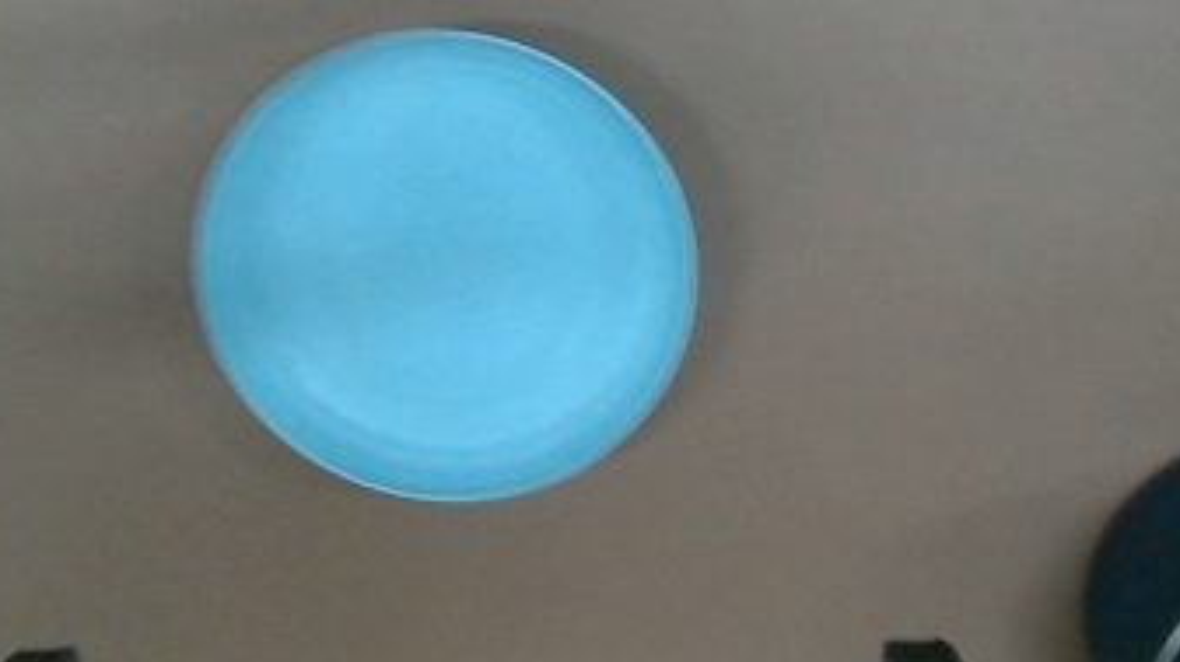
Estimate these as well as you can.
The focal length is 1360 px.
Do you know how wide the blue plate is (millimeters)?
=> My estimate is 207 millimeters.
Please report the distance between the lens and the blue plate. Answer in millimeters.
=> About 565 millimeters.
